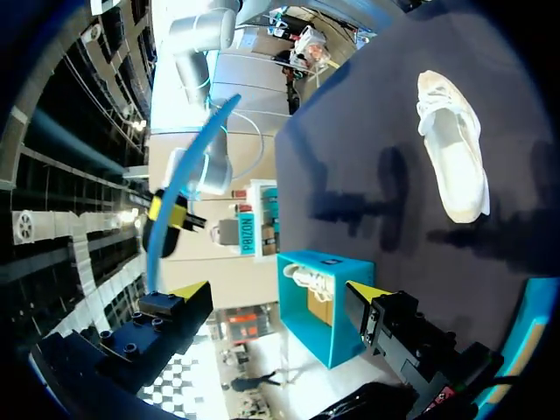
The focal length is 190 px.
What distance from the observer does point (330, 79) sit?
525 millimetres

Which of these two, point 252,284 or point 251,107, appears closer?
point 251,107

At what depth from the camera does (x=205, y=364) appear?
4.57m

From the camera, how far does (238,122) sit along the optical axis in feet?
6.71

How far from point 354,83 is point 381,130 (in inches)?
7.70

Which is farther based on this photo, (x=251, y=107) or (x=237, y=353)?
(x=237, y=353)

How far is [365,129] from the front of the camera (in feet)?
1.41

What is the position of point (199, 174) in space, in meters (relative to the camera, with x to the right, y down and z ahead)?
(-0.184, -0.094, 0.399)

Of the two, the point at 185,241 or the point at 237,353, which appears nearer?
the point at 185,241

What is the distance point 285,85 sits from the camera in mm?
2311

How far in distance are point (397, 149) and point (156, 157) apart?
223.7 centimetres

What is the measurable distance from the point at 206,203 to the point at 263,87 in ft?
5.89

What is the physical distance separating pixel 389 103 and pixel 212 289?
2679mm

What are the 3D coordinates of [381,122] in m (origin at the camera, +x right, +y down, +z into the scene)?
(0.260, -0.232, 0.376)

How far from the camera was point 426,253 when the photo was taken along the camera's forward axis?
0.940 feet

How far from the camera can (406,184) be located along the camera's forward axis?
33.4 cm

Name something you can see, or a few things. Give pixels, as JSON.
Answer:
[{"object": "shoe", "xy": [456, 145]}, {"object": "insole", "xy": [189, 166]}]

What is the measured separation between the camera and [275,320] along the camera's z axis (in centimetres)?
362.3
